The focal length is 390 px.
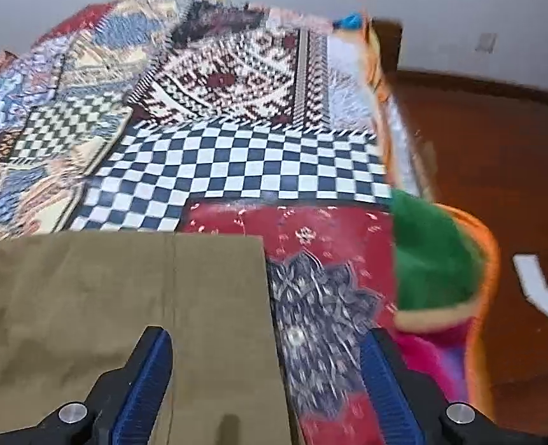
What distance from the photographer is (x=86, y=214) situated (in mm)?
289

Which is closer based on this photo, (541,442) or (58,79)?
(541,442)

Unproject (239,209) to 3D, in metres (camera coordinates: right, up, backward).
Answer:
(-0.026, 0.010, -0.301)

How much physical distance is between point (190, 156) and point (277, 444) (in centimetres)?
25.0

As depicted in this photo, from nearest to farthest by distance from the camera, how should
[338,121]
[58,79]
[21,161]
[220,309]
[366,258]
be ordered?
[220,309] → [366,258] → [338,121] → [21,161] → [58,79]

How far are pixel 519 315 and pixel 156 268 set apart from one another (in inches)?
36.08

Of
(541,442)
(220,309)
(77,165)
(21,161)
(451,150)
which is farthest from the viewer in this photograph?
(451,150)

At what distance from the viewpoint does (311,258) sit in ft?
0.894

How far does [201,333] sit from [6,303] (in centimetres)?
14.2

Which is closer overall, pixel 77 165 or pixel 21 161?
pixel 77 165

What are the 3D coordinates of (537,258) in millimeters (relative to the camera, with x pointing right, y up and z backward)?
(739, -92, -923)

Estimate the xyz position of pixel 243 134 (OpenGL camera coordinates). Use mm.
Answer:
(-27, 80, -351)

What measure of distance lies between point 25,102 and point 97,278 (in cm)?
45.0

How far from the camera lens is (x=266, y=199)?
0.306 metres

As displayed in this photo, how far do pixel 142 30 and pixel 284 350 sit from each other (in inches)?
21.69

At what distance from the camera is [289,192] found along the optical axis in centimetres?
30.7

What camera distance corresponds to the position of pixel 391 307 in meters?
0.254

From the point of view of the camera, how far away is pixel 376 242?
278 millimetres

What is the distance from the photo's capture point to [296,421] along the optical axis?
203 mm

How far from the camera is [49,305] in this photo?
8.31 inches

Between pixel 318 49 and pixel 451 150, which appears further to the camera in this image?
pixel 451 150

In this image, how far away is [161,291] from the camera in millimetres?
219

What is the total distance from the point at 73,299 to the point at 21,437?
0.539ft
